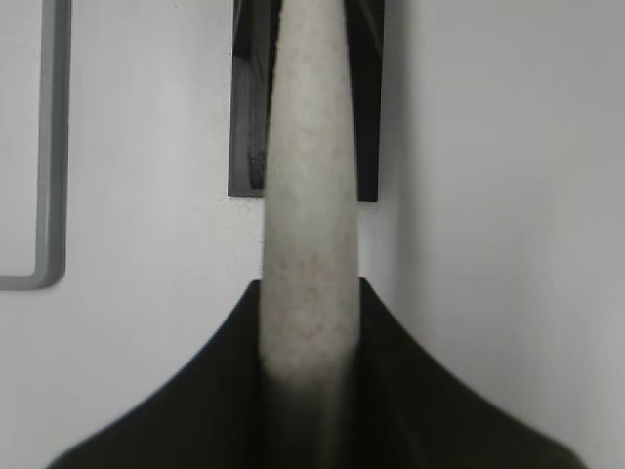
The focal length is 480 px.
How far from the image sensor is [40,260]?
0.830 ft

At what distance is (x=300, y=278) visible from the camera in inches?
3.61

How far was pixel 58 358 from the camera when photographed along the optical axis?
0.26 metres

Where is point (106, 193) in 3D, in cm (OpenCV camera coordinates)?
(-11.2, -1.2, 25.9)

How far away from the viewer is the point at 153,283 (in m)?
0.26

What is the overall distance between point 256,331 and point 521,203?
201 millimetres

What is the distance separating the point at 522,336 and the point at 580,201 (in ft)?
0.25

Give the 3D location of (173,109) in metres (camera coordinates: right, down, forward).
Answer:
(-0.076, -0.057, 0.259)

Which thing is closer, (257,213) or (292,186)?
(292,186)

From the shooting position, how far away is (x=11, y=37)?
0.25 meters

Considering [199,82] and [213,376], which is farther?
[199,82]

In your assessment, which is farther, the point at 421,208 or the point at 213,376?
the point at 421,208

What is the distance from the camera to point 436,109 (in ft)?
0.84

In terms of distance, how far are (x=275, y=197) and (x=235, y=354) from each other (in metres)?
0.03

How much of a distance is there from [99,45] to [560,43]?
24.5 cm

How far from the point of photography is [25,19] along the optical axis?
0.830 feet

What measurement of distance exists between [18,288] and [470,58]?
0.27 metres

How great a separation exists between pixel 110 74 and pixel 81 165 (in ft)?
0.17

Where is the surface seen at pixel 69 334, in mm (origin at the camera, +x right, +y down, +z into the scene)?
(-132, 64, 260)

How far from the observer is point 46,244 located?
9.99 inches

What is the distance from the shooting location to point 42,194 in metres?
0.25
